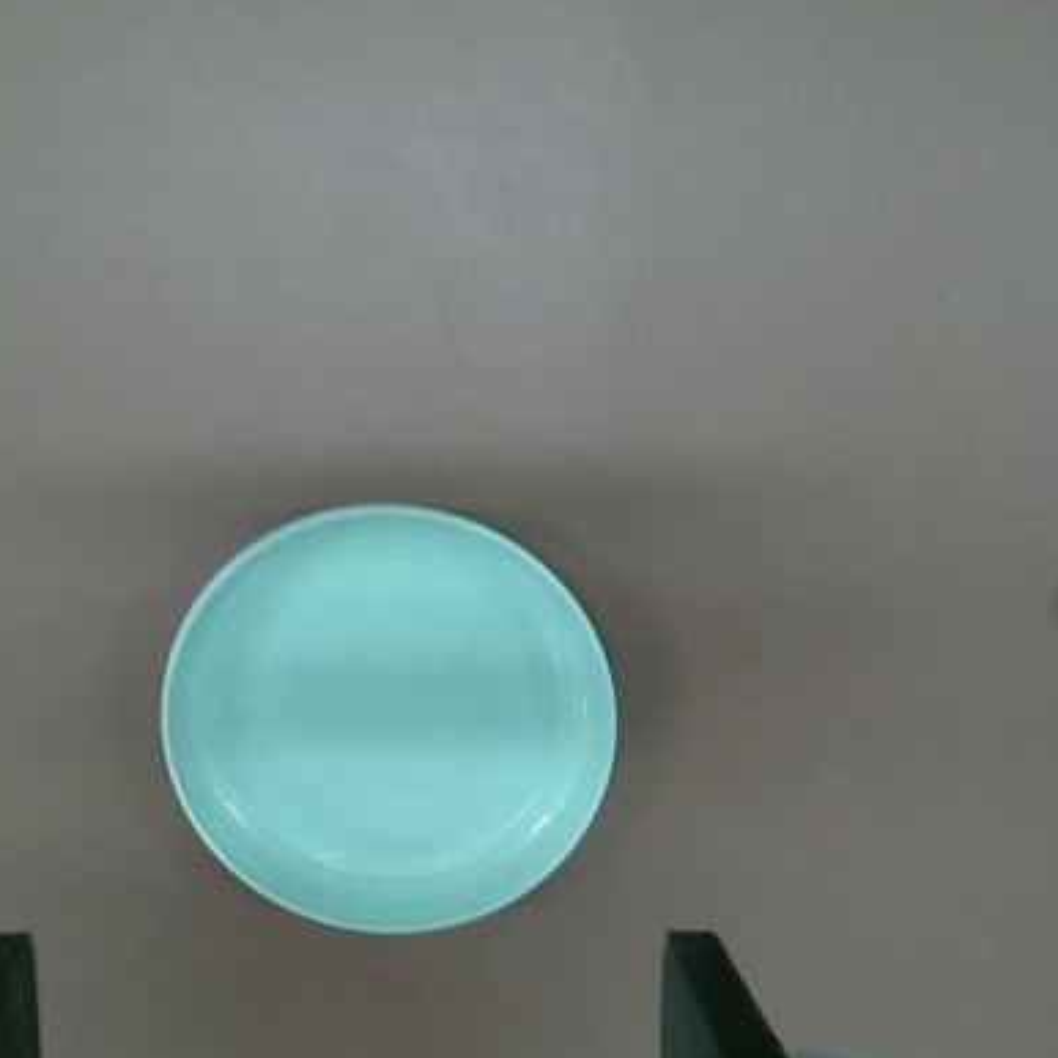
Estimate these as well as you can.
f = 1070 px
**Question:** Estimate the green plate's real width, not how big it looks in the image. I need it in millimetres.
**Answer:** 197

